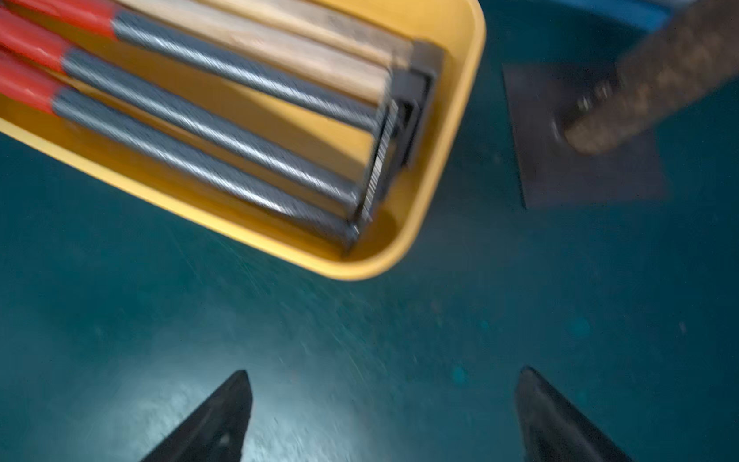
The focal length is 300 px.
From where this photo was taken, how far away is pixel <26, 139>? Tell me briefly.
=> The camera is 0.202 meters from pixel <26, 139>.
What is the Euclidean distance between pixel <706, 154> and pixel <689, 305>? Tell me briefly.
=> Straight line: 0.149 meters.
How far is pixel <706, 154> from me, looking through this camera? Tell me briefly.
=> Roughly 0.297 meters from the viewpoint.
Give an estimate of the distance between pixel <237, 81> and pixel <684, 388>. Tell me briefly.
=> About 0.464 meters apart.
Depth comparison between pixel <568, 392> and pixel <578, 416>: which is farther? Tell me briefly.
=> My answer is pixel <568, 392>.
